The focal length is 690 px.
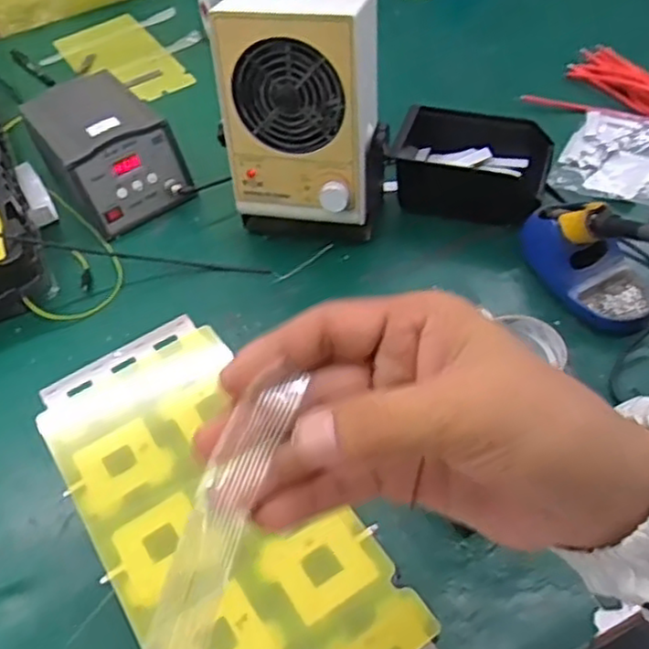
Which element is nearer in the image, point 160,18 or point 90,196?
point 90,196

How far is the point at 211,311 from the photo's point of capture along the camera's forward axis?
0.720 m

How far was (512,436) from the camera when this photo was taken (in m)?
0.214

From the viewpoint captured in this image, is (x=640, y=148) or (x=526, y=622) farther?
(x=640, y=148)

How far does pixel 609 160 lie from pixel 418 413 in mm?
675

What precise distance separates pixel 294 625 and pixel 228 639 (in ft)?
0.119

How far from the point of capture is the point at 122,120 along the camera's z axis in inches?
30.99

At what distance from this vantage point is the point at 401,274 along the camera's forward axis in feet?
2.366

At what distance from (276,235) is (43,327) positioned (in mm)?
268

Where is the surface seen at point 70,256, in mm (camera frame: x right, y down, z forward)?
(-290, -78, 795)

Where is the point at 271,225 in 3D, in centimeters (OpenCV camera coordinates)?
(-6.0, -11.3, 78.7)

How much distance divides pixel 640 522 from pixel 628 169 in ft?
2.019

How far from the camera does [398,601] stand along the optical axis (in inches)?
14.96

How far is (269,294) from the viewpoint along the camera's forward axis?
0.727 meters

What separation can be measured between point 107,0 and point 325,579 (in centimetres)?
109.4

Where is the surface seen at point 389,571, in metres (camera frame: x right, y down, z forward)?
(0.037, 0.140, 0.392)

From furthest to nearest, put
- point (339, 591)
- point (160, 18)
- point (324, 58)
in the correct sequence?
point (160, 18) > point (324, 58) > point (339, 591)

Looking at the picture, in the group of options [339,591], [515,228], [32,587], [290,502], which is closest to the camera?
[290,502]

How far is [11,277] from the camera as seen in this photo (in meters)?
0.713

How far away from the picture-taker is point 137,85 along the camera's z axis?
100.6 centimetres

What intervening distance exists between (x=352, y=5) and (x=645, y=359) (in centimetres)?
41.7

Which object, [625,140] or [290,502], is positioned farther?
[625,140]

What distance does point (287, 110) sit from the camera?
0.662m
